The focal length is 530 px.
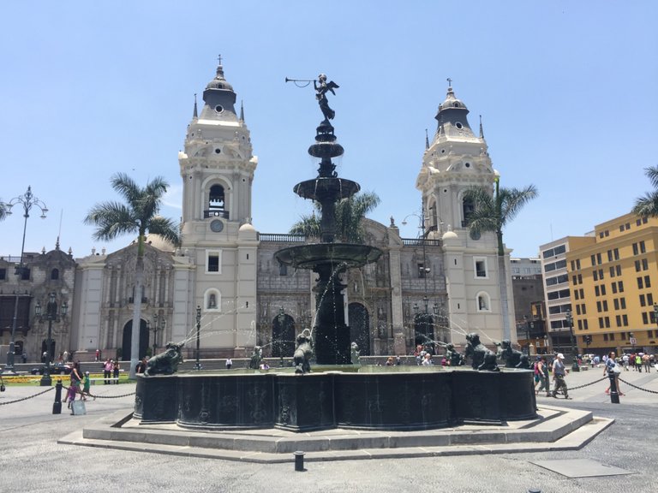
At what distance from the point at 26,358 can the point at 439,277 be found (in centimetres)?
3490

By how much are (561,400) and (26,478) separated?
16.9m

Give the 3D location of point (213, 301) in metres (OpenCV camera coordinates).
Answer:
(-9.42, 4.52, 43.25)

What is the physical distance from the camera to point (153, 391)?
10.4 meters

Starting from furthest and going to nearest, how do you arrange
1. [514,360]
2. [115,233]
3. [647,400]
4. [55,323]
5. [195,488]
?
1. [55,323]
2. [115,233]
3. [647,400]
4. [514,360]
5. [195,488]

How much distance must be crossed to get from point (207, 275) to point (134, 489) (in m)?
37.7

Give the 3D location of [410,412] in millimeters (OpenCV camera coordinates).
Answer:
(1390, 2831, 8984)

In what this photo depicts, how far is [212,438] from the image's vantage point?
858 centimetres

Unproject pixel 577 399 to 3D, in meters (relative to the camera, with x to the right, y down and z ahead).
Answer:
(8.71, 5.37, 18.58)

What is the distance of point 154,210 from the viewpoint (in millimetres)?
31500

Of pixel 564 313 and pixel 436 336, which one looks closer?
pixel 436 336

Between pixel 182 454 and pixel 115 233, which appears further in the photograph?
pixel 115 233

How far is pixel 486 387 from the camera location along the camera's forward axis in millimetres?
9531

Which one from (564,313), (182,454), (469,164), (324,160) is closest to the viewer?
(182,454)

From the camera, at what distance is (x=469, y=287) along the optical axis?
4856 cm

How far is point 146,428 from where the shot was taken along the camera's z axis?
9.83 m

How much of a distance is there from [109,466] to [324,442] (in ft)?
10.4

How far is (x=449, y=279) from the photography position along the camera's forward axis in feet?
157

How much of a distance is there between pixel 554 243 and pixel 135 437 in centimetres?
7210

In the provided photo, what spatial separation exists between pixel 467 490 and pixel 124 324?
39.9 metres

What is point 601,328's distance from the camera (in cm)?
6162

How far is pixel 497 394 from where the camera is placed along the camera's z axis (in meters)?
9.52
